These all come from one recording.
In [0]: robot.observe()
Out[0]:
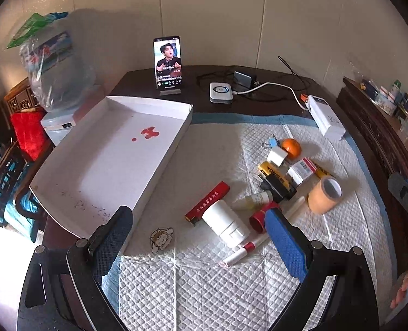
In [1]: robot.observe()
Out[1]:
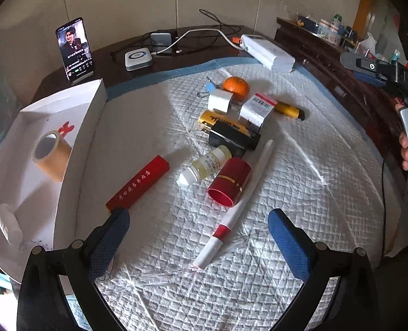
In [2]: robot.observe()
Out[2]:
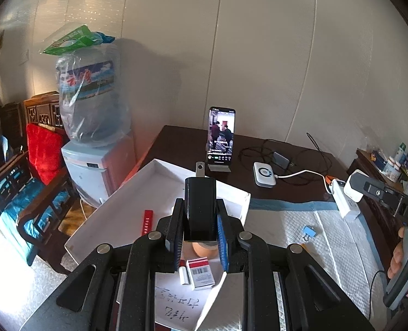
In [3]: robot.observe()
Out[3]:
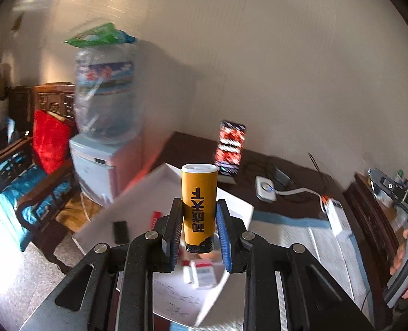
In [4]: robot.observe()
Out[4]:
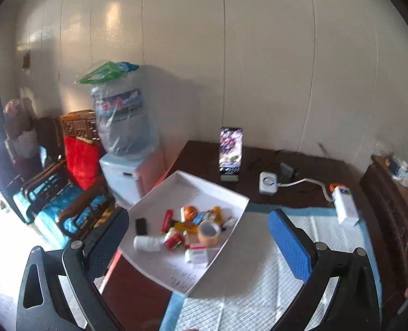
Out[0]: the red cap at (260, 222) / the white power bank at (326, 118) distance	34 cm
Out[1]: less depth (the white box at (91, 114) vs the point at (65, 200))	The point at (65, 200)
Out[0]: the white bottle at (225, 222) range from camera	19 cm
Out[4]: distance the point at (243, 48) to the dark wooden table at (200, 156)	50 cm
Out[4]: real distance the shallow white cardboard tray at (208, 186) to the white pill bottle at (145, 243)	25 cm
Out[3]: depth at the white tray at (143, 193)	38 cm
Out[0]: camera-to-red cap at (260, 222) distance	20 cm
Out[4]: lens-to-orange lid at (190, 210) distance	42 cm
